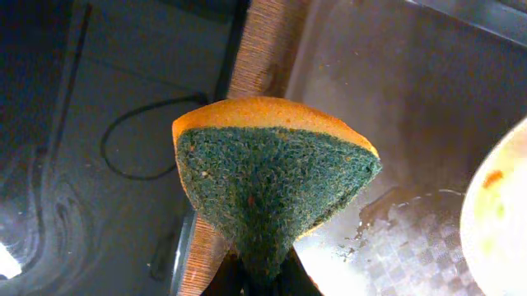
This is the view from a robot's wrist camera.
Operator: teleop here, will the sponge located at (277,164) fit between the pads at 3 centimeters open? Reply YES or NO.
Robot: NO
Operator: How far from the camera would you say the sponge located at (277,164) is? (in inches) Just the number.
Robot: 2.8
